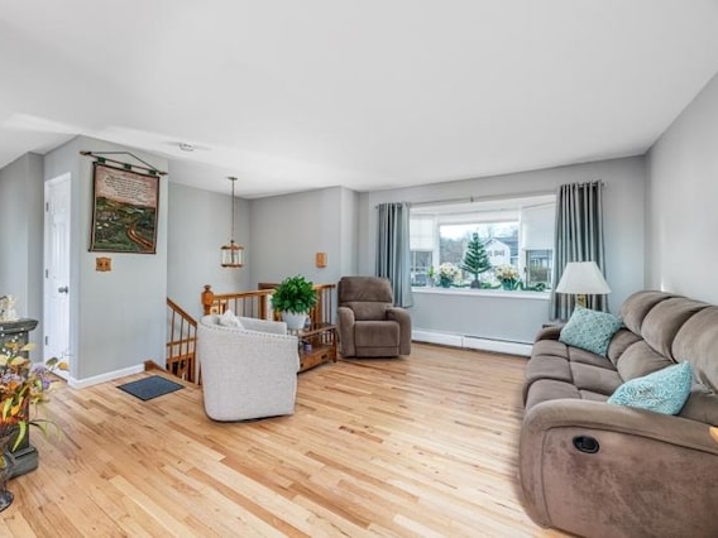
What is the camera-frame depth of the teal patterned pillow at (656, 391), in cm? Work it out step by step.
Edges: (607, 402), (693, 371)
Real size across the view ≈ 41.3 cm
Size in the image = √((693 − 607)² + (402 − 371)²) = 91 px
Focal length ≈ 340 px
Depth = focal length × real size / size in the image = 340 × 41.3 / 91 = 154.3 cm
